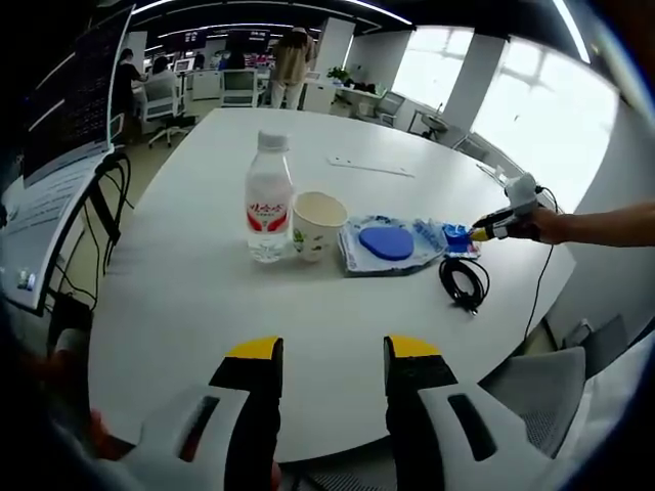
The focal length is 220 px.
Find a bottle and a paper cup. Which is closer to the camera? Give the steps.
Bottle: at (269, 188), depth ~ 20.8 cm
Paper cup: at (319, 215), depth ~ 30.3 cm
Compare the depths: 20.8 < 30.3
Closer to the camera: bottle
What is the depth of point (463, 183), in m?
0.780
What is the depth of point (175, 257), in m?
0.252
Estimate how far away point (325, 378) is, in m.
0.203
